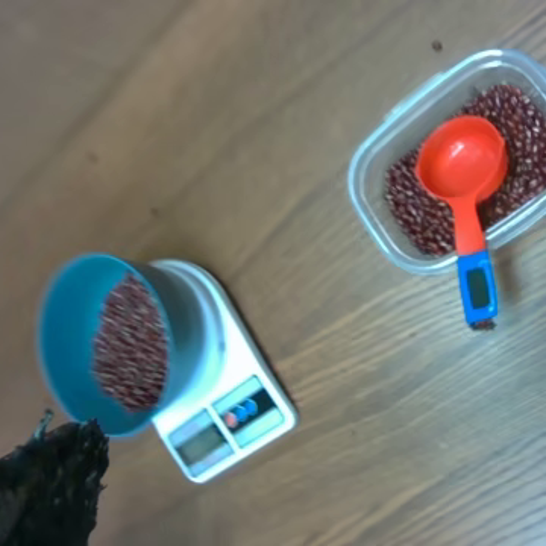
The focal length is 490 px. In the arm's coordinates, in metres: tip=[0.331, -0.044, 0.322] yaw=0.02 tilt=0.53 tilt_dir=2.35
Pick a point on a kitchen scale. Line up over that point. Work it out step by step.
Kitchen scale: pixel (225, 417)
Spot straight below the gripper: (490, 307)
Error right in the image ≈ -0.263 m
Error up in the image ≈ -0.134 m
Image right, in the arm's axes = (cos(yaw), sin(yaw)) = (cos(0.02), sin(0.02)) = (1.000, 0.020)
Image up, in the arm's axes = (-sin(yaw), cos(yaw)) = (-0.020, 1.000)
Move = error right × image right + error up × image up = -0.263 × (1.000, 0.020) + (-0.134) × (-0.020, 1.000) = (-0.260, -0.139) m
Goal = tip + move = (0.331, -0.044) + (-0.260, -0.139) = (0.071, -0.183) m
Distance to move = √((-0.260)² + (-0.139)²) = 0.295 m
Already lined up (within 0.02 m)? 0.295 ≥ 0.02, so no
